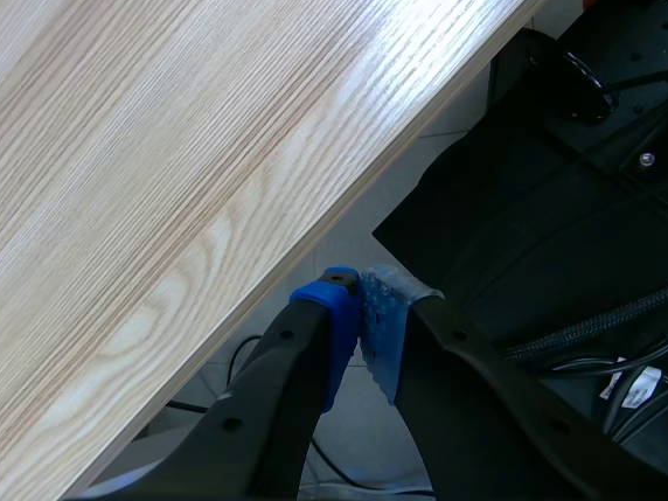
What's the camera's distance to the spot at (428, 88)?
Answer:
17.6 centimetres
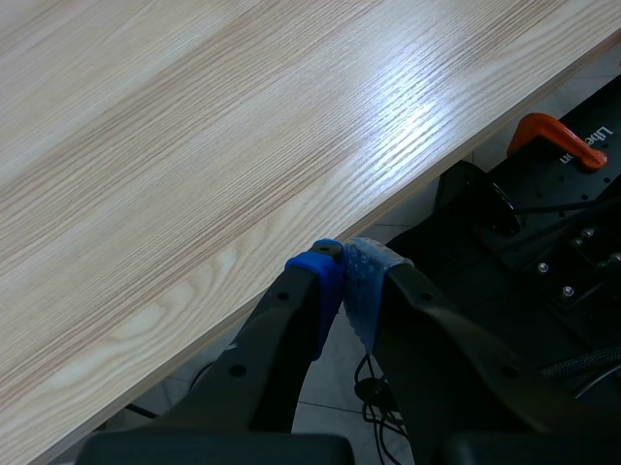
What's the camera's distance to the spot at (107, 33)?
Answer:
33.2 centimetres
